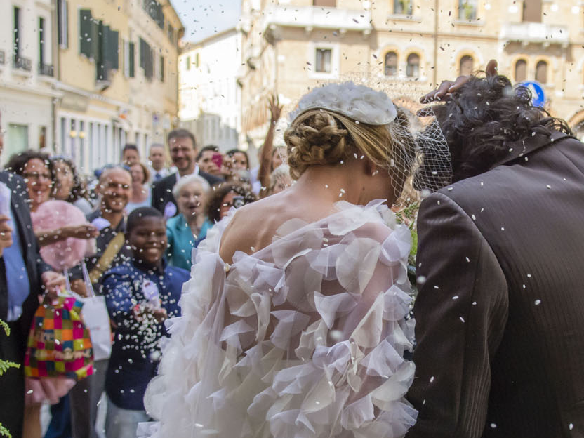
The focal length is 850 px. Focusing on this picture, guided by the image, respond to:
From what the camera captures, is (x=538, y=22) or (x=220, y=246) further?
(x=538, y=22)

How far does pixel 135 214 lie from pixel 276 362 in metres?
2.69

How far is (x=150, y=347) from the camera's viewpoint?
4.30m

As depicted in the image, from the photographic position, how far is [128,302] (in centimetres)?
442

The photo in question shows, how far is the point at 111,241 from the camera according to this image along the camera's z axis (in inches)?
199

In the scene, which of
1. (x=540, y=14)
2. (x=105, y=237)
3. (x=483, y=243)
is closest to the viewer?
(x=483, y=243)

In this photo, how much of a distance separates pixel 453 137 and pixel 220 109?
24.3 m

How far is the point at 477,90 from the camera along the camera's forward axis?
6.65 ft

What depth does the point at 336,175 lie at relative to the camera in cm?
203

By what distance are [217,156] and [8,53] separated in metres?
17.0

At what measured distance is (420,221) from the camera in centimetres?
173

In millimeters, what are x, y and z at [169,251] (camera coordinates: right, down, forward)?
(-739, 204, 5390)

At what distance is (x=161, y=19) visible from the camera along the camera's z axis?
35.5 meters

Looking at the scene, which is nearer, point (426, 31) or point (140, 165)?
point (426, 31)

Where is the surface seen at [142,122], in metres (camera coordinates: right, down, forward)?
(-6.03, -3.93, 36.44)

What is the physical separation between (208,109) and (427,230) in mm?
27723

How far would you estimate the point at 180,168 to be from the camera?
744 cm

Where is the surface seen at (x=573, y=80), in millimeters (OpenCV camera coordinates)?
(3351, -1667, 9918)

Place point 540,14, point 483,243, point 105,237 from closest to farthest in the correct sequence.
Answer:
point 483,243 < point 105,237 < point 540,14

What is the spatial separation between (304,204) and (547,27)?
21.3ft

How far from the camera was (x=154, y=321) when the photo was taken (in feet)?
14.3

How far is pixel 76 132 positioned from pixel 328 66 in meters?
23.5

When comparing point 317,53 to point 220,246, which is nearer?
point 220,246
